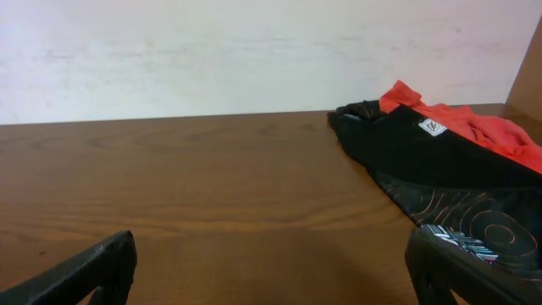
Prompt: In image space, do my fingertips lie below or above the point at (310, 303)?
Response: Above.

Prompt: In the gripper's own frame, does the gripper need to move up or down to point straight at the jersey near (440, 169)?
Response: Down.

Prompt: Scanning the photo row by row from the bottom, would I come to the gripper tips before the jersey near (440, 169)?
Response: Yes.

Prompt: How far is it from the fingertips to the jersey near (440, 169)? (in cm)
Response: Roughly 37.9 cm.

